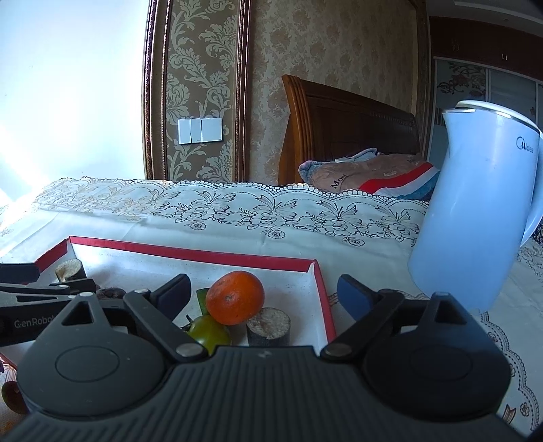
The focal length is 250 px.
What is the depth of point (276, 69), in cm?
100.7
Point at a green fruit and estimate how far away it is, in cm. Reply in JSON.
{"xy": [210, 333], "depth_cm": 16.3}
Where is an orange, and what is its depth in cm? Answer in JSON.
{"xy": [234, 298], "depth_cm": 16.3}
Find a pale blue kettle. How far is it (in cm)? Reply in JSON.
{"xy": [479, 232], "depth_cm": 19.0}
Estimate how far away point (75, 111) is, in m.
0.602
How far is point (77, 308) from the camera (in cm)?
6.6
